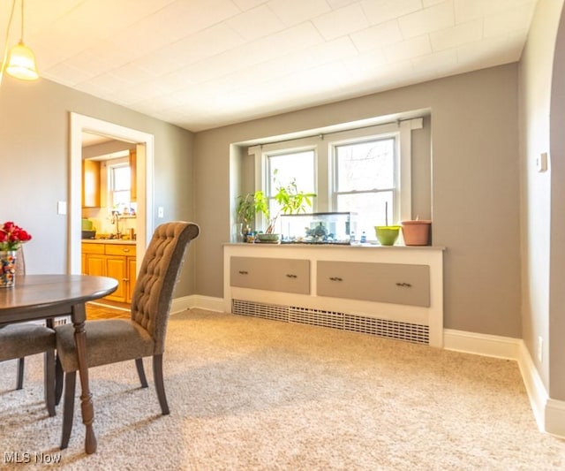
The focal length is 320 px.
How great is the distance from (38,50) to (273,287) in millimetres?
2826

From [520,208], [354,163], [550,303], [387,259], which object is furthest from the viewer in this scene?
[354,163]

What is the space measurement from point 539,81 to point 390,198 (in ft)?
5.37

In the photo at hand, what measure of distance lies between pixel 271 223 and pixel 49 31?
2625 millimetres

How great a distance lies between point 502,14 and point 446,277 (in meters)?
1.86

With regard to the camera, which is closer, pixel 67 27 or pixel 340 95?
pixel 67 27

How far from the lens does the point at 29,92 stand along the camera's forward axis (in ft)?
8.80

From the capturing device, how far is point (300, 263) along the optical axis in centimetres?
342

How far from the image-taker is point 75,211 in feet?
9.77

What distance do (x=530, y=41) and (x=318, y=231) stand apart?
2.23 m

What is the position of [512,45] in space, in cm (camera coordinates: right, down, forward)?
(163, -134, 230)

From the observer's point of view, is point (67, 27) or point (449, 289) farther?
point (449, 289)

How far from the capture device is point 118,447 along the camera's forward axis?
1421mm

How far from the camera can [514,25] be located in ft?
6.82

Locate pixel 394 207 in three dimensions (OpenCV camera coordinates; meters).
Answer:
(1.13, -0.29, 3.29)

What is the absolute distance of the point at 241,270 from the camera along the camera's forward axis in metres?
3.81

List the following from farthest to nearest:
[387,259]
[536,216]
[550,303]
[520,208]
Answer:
[387,259], [520,208], [536,216], [550,303]

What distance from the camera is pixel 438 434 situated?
1530 millimetres

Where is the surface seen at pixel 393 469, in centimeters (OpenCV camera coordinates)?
(44, 93, 129)

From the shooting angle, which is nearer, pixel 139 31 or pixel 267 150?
pixel 139 31

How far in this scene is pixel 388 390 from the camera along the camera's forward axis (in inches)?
77.7

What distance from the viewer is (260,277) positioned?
3.66 m

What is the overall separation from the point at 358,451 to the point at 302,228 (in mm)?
2524
